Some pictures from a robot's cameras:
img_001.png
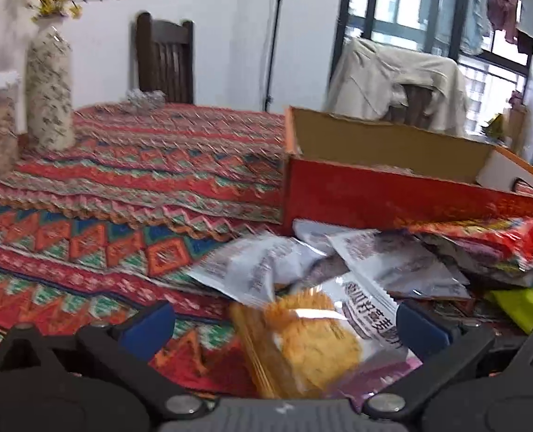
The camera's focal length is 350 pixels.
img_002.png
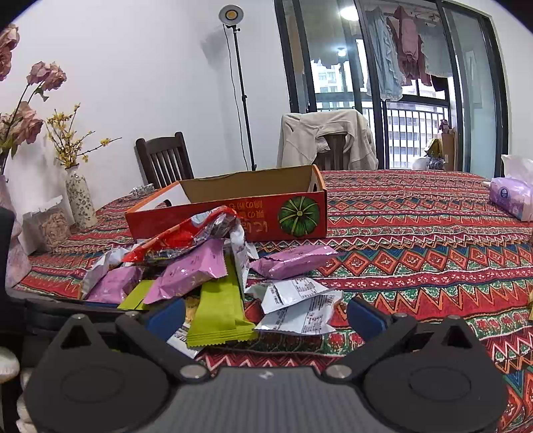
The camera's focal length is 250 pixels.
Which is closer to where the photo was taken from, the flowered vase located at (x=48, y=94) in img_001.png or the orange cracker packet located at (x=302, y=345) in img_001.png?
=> The orange cracker packet.
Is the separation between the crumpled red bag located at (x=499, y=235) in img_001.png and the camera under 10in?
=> Yes.
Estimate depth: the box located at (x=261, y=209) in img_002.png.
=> 13.4in.
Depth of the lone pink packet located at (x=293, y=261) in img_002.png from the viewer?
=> 9.0in.
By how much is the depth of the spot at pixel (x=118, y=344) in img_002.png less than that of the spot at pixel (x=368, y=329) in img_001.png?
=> 2.7in.
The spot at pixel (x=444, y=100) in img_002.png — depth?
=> 105.5in.
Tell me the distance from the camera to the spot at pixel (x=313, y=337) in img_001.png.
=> 5.5in.
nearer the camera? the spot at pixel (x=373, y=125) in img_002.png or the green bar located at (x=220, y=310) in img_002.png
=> The green bar located at (x=220, y=310) in img_002.png.
